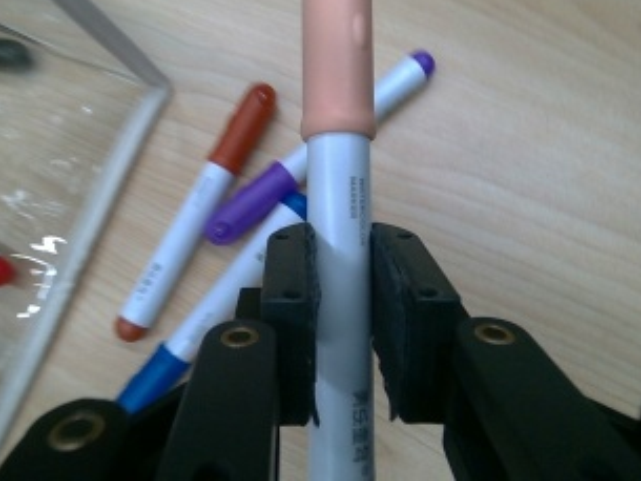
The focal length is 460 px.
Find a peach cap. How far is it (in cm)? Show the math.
Position in the image: (337, 72)
Edges: (303, 58), (373, 58)
Size in the image = 373 - 303 = 70 px
Actual size ≈ 1.7 cm
Distance from the camera = focal length · actual size / size in the image = 460 · 1.7 / 70 = 11.2 cm
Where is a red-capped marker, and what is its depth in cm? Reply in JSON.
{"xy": [204, 198], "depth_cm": 21.0}
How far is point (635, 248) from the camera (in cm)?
20.3
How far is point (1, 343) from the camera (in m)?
0.217
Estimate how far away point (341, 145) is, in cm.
10.6
